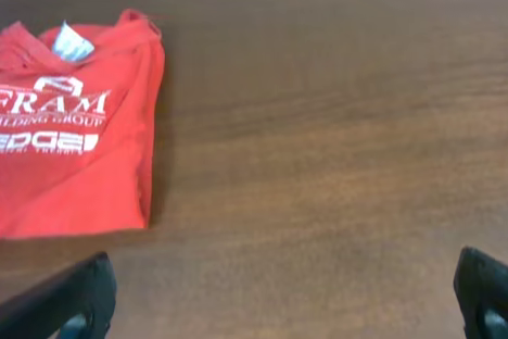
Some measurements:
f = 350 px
In your own frame, how far and which ways do you need to move to touch the white care label near <73, 47>, in millimeters? Number only. Use signs: + is left and up and forward. (204, 9, 267)
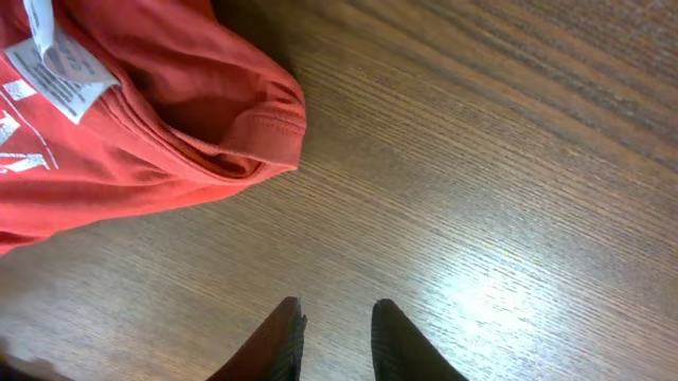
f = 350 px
In your own frame, how far and which ways do you need to move to touch the orange-red fabric near <189, 132>, in millimeters? Number only. Use signs: + is left and up and forward. (62, 33, 69)
